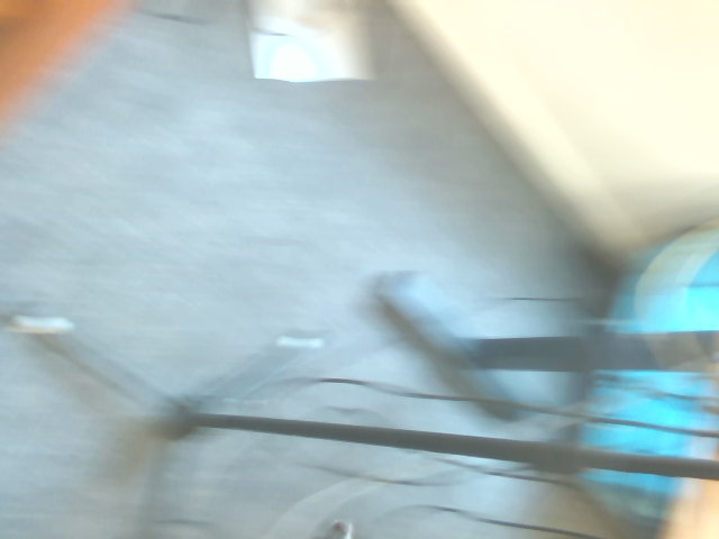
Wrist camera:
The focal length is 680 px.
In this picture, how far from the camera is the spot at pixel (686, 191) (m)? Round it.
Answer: 2.1m
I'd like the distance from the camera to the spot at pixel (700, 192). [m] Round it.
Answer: 2.1m
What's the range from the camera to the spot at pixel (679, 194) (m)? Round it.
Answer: 2.2m
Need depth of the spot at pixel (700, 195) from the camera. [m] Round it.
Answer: 2.1m
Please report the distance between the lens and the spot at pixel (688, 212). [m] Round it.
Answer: 2.2m
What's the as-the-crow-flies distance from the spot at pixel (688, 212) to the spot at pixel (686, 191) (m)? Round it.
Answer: 0.1m
